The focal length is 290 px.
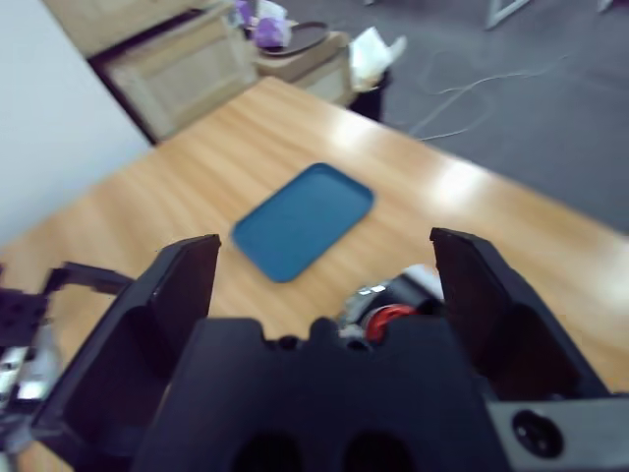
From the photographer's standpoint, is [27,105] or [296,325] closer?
[296,325]

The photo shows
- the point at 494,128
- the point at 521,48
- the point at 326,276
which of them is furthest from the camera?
the point at 521,48

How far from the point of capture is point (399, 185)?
0.53 metres

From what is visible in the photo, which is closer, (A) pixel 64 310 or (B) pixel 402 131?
(A) pixel 64 310

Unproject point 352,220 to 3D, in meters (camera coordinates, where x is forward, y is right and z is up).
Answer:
(0.503, 0.050, 0.050)

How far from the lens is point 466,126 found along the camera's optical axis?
1.70 metres

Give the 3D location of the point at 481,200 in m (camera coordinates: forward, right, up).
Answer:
(0.479, 0.259, 0.081)

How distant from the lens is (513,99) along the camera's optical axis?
1.76 meters

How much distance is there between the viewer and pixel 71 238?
1.983ft

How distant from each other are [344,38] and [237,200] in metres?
0.99

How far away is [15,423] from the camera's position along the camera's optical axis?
0.39m

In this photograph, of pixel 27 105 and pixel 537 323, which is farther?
pixel 27 105

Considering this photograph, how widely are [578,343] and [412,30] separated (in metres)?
2.96

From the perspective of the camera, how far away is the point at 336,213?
1.698 feet

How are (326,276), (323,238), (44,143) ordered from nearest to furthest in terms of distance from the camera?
1. (326,276)
2. (323,238)
3. (44,143)

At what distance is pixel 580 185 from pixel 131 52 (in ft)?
5.99

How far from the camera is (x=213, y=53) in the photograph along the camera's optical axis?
0.92 metres

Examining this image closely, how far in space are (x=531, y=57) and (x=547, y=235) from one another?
2312mm

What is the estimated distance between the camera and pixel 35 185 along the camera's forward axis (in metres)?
0.65

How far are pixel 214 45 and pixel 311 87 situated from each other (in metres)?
0.42

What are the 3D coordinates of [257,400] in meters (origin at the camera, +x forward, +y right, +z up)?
(0.046, -0.010, -0.024)

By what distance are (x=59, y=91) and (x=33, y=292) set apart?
421 millimetres

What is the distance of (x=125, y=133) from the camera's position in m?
0.73
